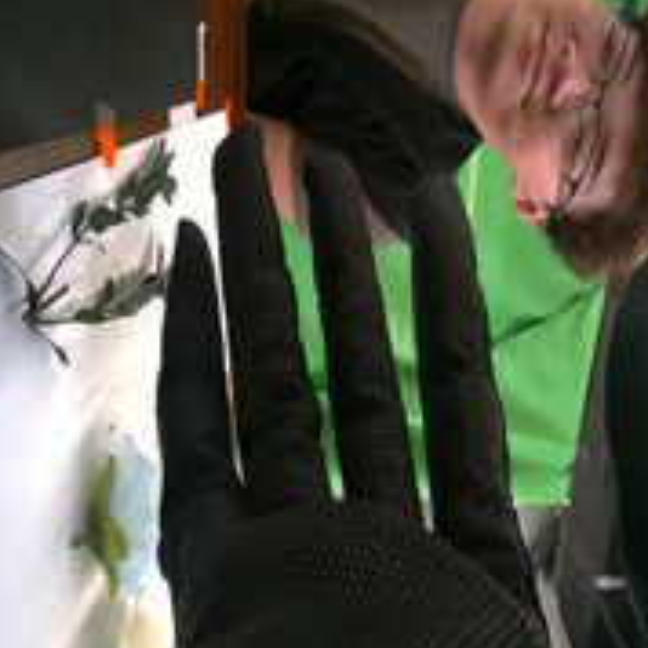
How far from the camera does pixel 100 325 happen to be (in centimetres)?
22.2

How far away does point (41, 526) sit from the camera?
18.7 cm

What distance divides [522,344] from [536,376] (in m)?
0.099

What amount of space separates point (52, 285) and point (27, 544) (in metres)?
0.062

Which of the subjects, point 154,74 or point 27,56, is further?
point 154,74

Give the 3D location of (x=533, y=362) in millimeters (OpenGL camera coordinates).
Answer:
(756, -77, -1442)

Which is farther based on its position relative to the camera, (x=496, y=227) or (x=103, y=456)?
(x=496, y=227)

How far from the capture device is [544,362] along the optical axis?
1438mm

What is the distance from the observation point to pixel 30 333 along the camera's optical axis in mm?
176

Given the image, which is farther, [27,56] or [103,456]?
[103,456]

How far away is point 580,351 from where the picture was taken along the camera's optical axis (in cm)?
141.9

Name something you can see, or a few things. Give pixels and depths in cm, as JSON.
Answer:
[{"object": "leafy sprig", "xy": [125, 293], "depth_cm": 24.4}]

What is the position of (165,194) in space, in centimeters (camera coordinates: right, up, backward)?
(-10.8, 5.0, -28.7)

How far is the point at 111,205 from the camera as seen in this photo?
0.225 meters

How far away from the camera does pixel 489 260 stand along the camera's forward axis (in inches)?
54.31

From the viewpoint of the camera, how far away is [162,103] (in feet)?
0.901

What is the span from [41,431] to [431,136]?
45.8 cm

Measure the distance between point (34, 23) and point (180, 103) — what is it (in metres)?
0.135
